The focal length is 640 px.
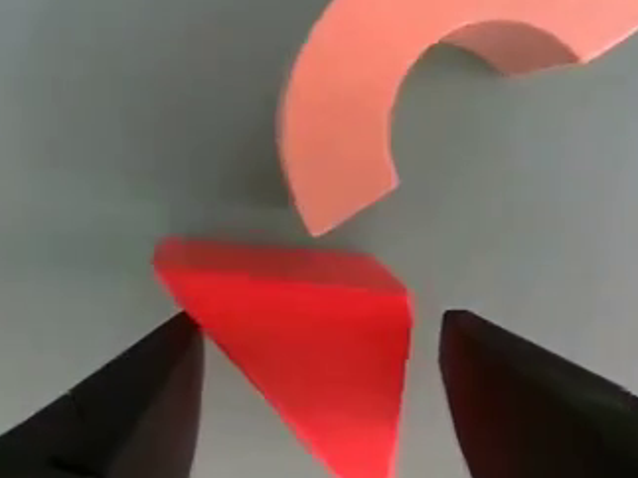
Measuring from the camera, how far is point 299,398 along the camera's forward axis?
9.7 cm

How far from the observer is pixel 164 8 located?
0.111 m

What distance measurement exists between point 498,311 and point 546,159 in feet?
0.101

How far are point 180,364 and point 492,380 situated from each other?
4.2cm

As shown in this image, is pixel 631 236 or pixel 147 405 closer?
pixel 147 405

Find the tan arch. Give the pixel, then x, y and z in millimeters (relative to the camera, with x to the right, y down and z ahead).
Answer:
(376, 34), at (8, -28, 87)

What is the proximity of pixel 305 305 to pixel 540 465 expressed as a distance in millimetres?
37

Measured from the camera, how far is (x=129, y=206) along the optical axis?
0.383ft

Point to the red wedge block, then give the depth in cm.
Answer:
(311,346), 9.6 cm

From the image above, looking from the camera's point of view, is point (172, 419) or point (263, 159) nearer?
point (172, 419)

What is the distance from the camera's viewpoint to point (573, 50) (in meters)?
0.093

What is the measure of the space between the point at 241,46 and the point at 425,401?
0.256 feet

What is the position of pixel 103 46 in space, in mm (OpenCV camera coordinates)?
(-38, -34, 111)

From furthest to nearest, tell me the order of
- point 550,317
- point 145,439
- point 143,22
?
point 550,317 → point 143,22 → point 145,439

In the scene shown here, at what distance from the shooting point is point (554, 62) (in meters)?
0.102

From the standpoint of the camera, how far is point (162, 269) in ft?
0.319

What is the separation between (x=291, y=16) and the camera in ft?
0.374

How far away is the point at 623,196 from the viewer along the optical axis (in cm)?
12.8

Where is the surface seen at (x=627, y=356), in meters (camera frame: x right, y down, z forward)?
(0.063, 0.024, 0.135)
